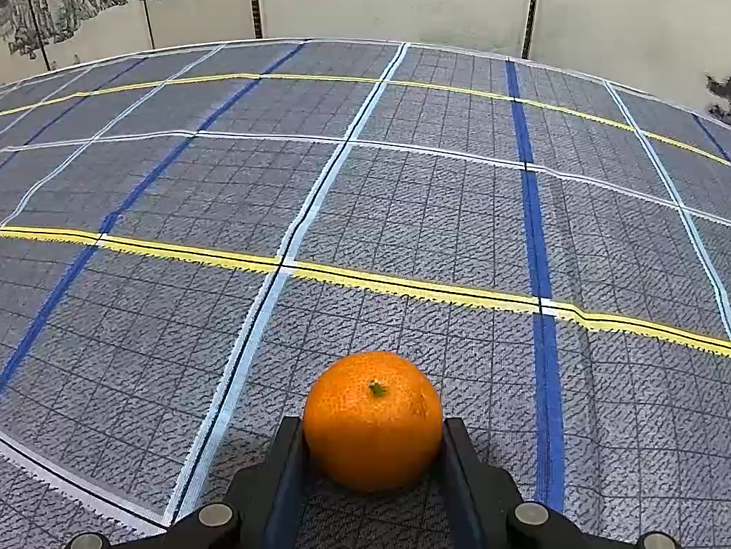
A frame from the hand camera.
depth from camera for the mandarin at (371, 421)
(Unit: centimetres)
Roughly 10.2 cm.

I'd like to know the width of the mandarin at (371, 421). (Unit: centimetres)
Roughly 3.5 cm.

